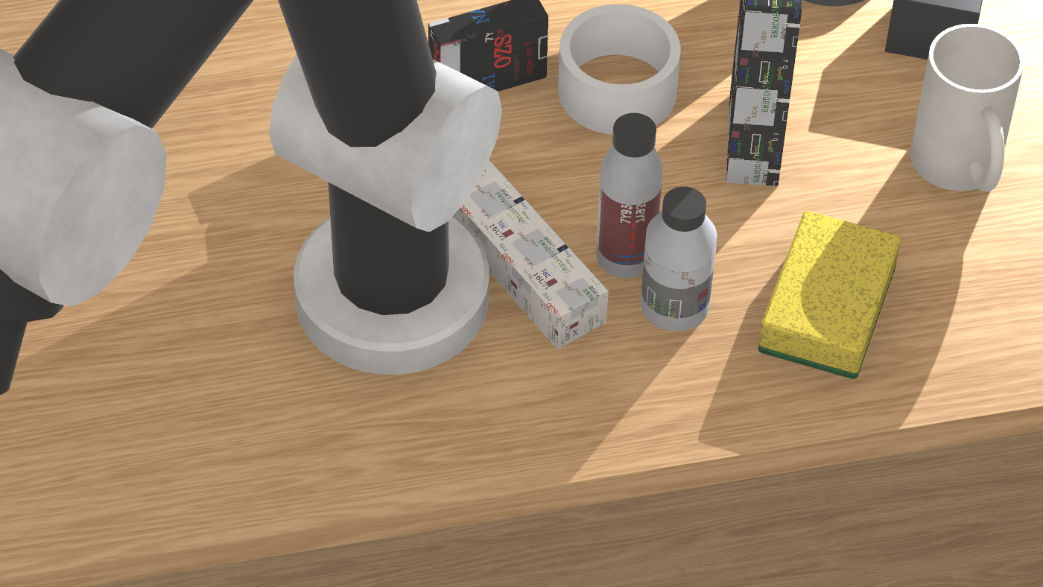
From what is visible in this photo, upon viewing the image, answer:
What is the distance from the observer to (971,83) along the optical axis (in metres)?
2.04

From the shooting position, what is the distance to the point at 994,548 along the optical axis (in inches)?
103.79

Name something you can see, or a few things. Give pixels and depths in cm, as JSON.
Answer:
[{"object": "box", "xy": [533, 261], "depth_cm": 194.3}]

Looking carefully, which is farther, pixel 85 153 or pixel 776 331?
pixel 776 331

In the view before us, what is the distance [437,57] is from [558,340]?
25.6cm

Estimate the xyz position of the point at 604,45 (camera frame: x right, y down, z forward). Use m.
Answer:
(0.064, -0.192, 2.112)

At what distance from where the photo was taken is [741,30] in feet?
6.39

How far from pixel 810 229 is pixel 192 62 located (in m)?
0.63

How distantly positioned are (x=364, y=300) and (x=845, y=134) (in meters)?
0.41

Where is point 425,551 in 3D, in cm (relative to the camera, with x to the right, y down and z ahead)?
(-9.2, 24.8, 262.5)

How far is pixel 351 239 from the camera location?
6.116ft

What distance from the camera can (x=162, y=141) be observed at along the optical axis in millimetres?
2060

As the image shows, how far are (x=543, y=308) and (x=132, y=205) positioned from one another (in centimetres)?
52.0

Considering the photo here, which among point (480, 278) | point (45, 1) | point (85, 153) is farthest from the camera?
point (45, 1)

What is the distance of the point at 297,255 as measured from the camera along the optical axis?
195.3cm

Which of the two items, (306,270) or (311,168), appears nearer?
(311,168)

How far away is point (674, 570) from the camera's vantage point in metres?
2.62

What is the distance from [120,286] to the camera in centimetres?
197.3
